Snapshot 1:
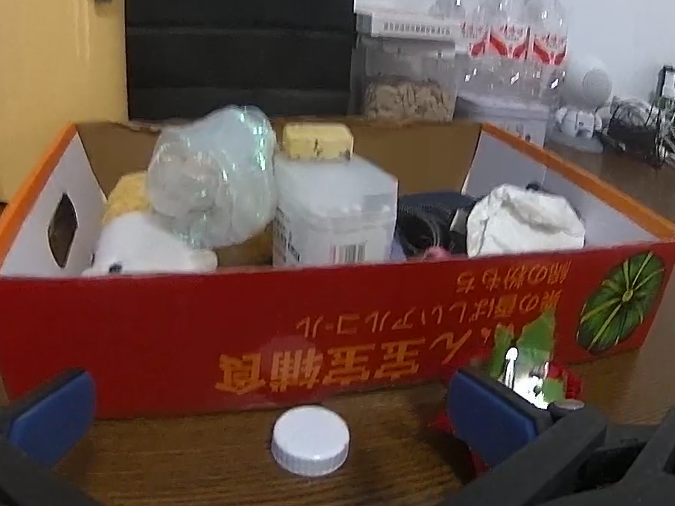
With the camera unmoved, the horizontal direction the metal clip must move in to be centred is left.
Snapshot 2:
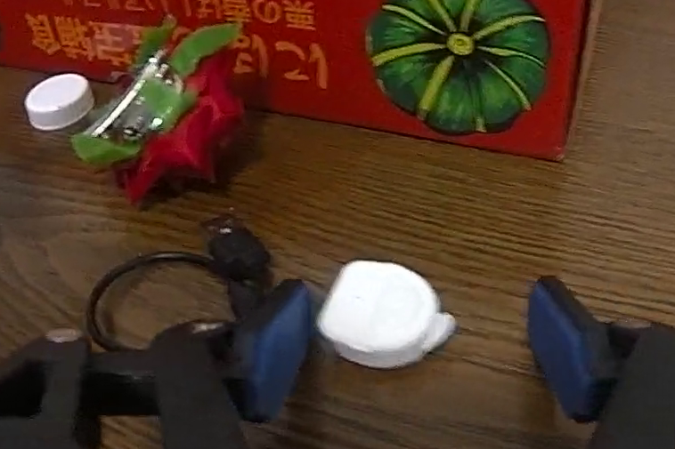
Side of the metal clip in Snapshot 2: left.
